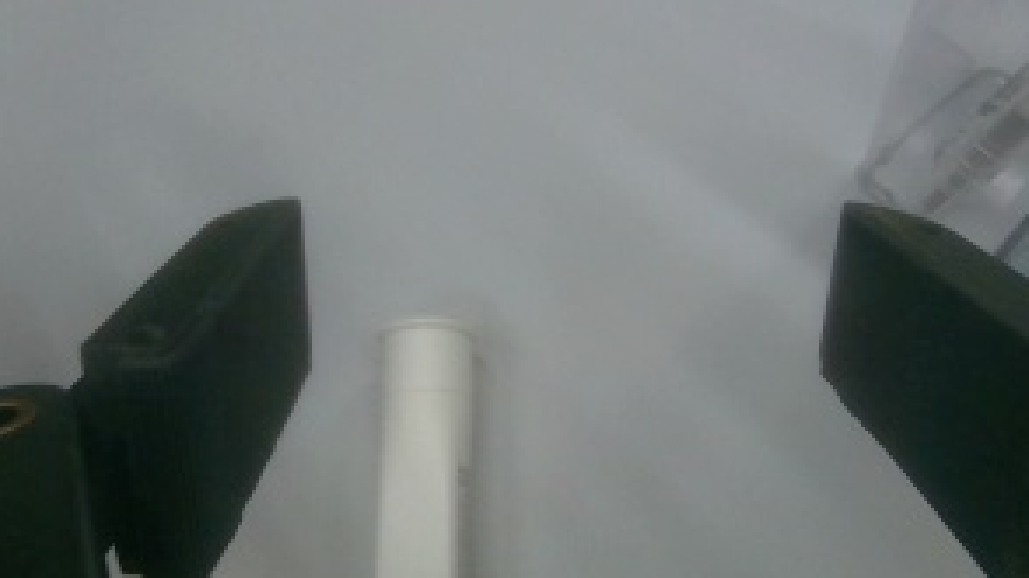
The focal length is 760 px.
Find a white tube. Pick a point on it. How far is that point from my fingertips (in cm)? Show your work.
Where the fingertips would meet: at (556, 237), depth ≈ 11.2 cm
White tube: at (421, 572), depth ≈ 16.7 cm
Ahead = object depth - fingertip depth = 16.7 - 11.2 = 5.5 cm
Right of the fingertips ≈ -2.5 cm
Down from the fingertips ≈ 7.7 cm
Straight-line distance = sqrt(ahead^2 + right^2 + down^2) = sqrt(5.5^2 + (-2.5)^2 + 7.7^2) = 9.8 cm
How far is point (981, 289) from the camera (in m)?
0.07
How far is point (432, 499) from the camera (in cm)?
17.5
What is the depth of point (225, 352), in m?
0.07
